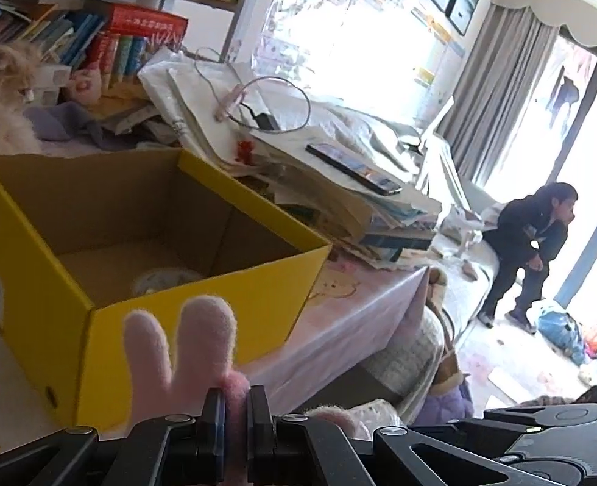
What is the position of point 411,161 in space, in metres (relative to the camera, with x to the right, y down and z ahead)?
(0.630, -0.452, 2.450)

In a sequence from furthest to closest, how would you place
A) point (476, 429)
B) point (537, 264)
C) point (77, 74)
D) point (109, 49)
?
point (537, 264) > point (109, 49) > point (77, 74) > point (476, 429)

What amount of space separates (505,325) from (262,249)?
2865 mm

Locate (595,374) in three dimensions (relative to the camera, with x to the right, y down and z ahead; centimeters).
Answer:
(238.3, 94.9, 292.8)

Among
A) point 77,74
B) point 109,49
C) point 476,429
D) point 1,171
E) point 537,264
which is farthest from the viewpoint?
point 537,264

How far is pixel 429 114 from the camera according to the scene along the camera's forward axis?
3.266 m

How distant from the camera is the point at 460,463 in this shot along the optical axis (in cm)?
7.9

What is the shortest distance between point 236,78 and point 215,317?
2.981ft

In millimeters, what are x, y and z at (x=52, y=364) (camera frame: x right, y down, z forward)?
(-156, 76, 252)

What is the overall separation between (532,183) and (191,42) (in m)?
3.457

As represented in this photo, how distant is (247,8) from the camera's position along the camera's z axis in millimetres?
960

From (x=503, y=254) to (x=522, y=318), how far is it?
0.615m

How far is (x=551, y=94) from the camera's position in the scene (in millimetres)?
3412

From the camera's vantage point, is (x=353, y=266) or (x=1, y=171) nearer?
(x=1, y=171)

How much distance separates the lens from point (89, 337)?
218 mm

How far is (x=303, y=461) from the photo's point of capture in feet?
0.288

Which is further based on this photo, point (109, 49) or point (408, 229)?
point (109, 49)

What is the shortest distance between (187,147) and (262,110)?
26.8 centimetres

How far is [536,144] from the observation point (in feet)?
11.708

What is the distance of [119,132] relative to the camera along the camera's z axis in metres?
0.768

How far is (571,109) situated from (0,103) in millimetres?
4142

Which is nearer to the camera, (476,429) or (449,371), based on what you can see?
(476,429)

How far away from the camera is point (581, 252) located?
135.64 inches
